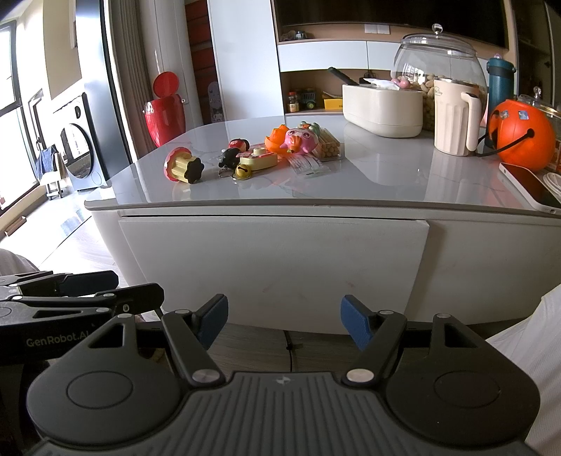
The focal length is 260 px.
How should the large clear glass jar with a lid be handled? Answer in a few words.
Gently, with a steady grip, keeping it upright.
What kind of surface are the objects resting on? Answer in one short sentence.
They are on a smooth, shiny grey tabletop.
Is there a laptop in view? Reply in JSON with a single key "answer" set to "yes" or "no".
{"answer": "no"}
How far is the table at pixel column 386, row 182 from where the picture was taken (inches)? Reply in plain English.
Around 13.1 inches.
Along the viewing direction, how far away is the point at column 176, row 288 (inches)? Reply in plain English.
The camera is 17.8 inches from the point at column 176, row 288.
